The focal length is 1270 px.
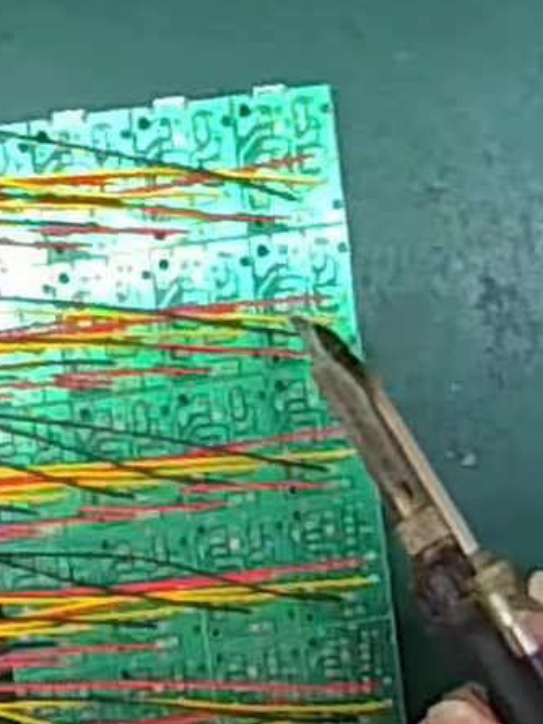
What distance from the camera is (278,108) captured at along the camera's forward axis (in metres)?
0.334

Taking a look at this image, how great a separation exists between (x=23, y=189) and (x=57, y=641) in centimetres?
11.7

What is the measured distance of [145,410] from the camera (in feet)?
1.085

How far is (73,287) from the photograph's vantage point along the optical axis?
327 mm

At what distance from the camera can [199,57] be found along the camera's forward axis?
0.344 m

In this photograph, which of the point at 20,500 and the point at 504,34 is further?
the point at 504,34

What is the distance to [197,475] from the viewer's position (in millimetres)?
333

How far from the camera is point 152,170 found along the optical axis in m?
0.329

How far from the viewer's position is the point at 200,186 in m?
0.332

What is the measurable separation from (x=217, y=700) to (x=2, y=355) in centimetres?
10.8

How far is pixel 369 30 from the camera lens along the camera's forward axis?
352mm

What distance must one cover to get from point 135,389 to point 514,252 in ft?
0.370

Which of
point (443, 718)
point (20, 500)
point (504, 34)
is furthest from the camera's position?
point (504, 34)

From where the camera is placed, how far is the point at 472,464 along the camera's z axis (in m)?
0.359

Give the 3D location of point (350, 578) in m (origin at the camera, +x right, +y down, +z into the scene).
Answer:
(0.021, 0.058, 0.341)

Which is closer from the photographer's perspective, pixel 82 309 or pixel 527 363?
pixel 82 309

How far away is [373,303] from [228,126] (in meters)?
0.062

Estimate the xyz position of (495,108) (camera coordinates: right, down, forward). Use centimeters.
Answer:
(6.1, -6.8, 36.1)

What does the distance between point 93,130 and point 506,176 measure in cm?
11.5

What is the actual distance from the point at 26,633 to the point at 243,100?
0.148 meters

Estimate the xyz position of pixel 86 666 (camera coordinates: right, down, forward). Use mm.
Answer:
(-49, 81, 330)

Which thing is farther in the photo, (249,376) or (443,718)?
(249,376)

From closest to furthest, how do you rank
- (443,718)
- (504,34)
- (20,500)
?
(443,718), (20,500), (504,34)
